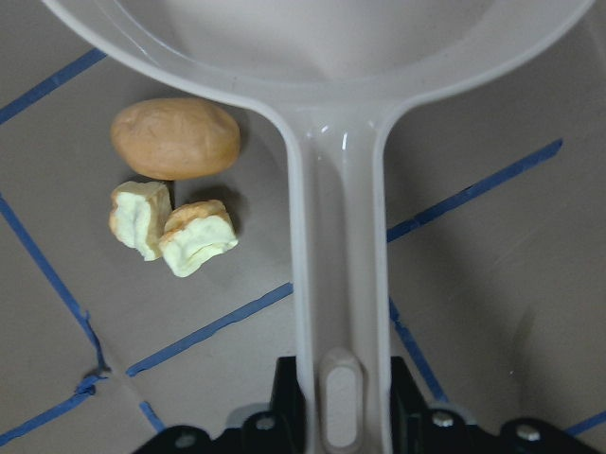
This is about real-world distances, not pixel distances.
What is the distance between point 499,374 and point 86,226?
0.375 meters

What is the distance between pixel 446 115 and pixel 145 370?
0.335 m

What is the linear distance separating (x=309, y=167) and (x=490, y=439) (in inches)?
3.76

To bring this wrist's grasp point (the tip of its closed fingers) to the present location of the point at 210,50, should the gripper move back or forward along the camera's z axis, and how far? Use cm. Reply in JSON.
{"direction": "forward", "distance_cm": 3.8}

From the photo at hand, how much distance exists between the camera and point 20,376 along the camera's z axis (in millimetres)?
397

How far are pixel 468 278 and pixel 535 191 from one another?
8.7 cm

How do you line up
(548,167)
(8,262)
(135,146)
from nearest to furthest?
(135,146), (548,167), (8,262)

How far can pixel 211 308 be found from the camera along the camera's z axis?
1.242 ft

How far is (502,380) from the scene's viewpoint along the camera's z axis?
383mm

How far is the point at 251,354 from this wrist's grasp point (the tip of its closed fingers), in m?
0.239

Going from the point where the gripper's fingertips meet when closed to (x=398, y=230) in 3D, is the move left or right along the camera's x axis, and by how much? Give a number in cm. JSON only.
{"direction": "right", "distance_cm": 6.3}

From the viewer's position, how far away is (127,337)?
15.20 inches

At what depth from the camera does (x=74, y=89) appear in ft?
1.135

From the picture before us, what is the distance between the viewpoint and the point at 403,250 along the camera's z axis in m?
0.363

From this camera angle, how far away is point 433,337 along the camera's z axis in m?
0.377

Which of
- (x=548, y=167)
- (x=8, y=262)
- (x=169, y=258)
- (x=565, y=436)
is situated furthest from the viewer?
(x=8, y=262)

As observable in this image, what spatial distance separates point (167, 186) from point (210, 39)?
18.4cm

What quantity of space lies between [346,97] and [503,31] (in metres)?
0.078

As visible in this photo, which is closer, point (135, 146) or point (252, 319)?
point (135, 146)

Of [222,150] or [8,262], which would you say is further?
[8,262]

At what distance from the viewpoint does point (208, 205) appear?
0.324 metres

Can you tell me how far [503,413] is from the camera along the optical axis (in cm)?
38.9

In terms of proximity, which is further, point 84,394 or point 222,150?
point 84,394

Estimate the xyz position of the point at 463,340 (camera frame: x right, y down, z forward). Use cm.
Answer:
(13.6, 9.6, 37.7)

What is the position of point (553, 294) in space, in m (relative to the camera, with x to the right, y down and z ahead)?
(0.207, 0.055, 0.367)

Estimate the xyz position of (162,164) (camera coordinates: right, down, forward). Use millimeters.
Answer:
(-97, -44, 298)

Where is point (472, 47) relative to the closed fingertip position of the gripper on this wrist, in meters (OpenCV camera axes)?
(0.062, -0.138, 0.035)
